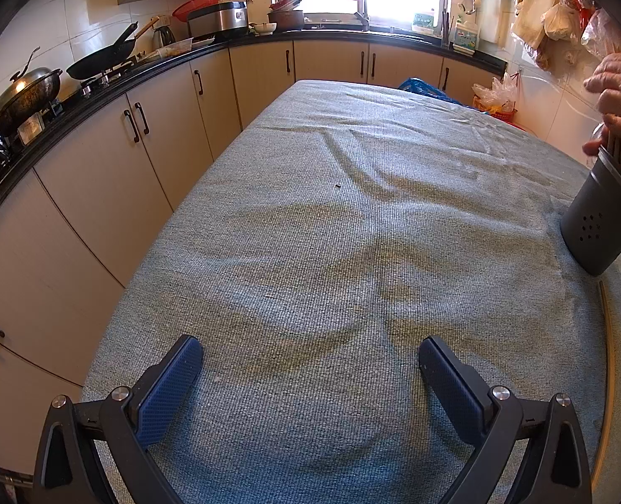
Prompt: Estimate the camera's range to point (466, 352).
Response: 0.102 m

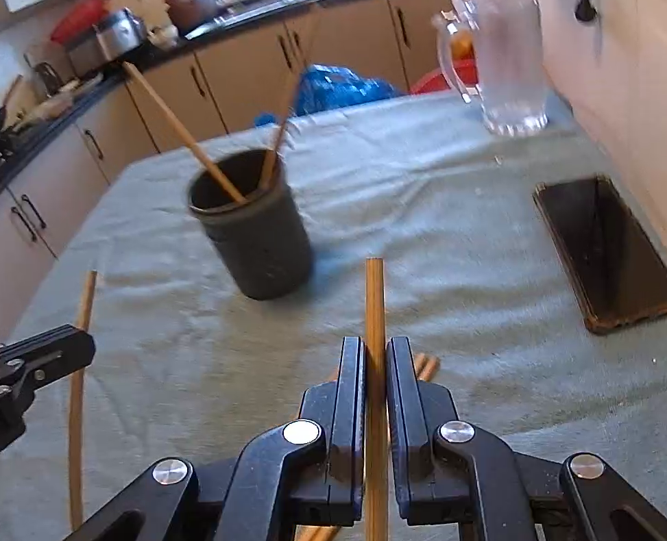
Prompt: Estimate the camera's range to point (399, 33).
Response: 1.252 m

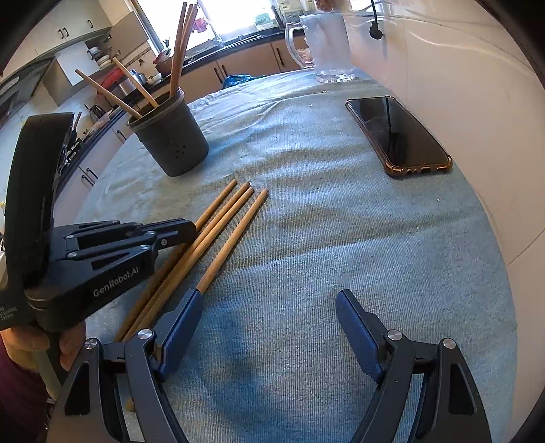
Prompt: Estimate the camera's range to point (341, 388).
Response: 0.091 m

